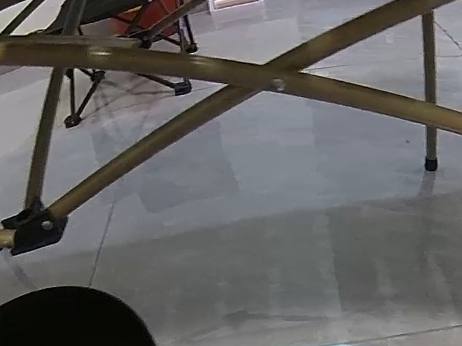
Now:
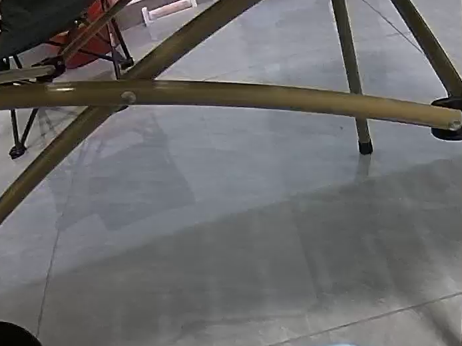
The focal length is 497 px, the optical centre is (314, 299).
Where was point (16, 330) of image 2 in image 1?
[103, 296]
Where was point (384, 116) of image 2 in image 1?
out of view
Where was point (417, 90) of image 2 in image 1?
out of view
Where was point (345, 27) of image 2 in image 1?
[431, 45]
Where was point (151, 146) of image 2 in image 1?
[214, 133]
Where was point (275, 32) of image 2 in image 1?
hidden
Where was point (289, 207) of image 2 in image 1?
[354, 212]
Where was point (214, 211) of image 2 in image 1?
[278, 206]
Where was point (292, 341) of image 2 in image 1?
[350, 343]
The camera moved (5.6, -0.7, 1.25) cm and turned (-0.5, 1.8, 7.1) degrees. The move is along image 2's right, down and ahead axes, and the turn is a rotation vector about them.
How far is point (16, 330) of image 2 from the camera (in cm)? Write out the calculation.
Match in image 1: (103, 296)
Lens distortion: too large to triangulate
Depth: about 29.4 cm
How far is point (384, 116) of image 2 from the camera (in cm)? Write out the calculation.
Match in image 1: out of view, so can't triangulate
Depth: about 27.4 cm
